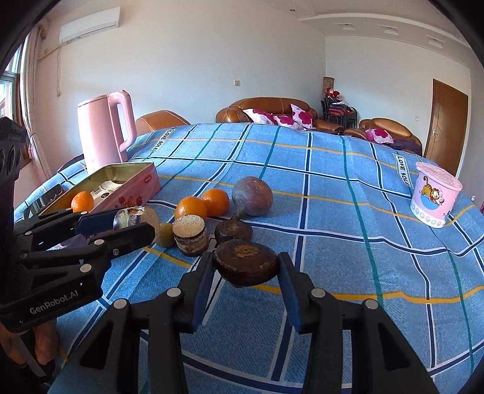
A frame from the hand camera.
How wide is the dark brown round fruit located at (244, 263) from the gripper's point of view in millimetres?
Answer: approx. 38 millimeters
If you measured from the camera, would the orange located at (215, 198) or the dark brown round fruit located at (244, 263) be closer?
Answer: the dark brown round fruit
